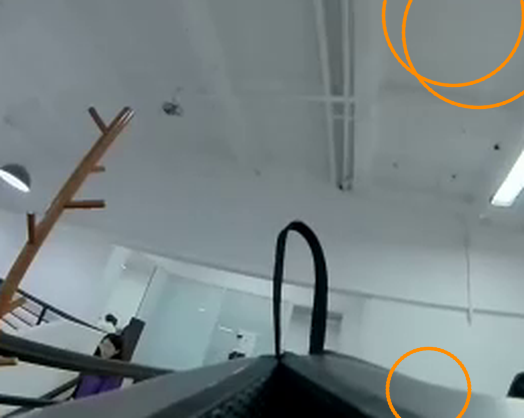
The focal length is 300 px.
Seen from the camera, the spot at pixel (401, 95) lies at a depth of 2.47 meters.
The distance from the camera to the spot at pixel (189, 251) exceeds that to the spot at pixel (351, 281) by 0.63 meters.
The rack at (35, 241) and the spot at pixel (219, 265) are 3.03 meters apart.
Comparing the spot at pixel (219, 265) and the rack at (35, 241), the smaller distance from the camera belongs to the rack at (35, 241).
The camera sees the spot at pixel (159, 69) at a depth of 3.13 meters.
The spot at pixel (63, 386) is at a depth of 2.55 meters.
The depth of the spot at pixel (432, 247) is 3.10 meters.
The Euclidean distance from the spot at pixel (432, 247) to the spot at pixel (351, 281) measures 1.01 meters.
